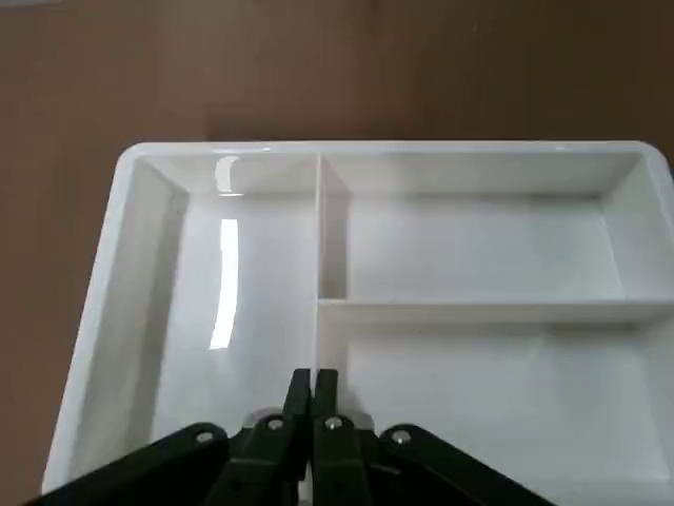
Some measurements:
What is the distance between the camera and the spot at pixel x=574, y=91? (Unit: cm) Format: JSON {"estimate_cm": 23.7}
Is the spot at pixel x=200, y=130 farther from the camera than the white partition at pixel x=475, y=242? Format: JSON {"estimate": true}
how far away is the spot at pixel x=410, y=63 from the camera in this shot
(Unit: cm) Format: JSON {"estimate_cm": 24.1}
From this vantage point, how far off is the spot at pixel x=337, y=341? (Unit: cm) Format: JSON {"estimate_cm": 18.0}
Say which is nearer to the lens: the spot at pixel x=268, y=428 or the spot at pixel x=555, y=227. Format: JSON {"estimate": "spot at pixel x=268, y=428"}
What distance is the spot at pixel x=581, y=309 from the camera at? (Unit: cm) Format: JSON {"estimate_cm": 17.5}
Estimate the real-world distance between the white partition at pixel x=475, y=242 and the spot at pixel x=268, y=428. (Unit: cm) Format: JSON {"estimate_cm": 13.7}
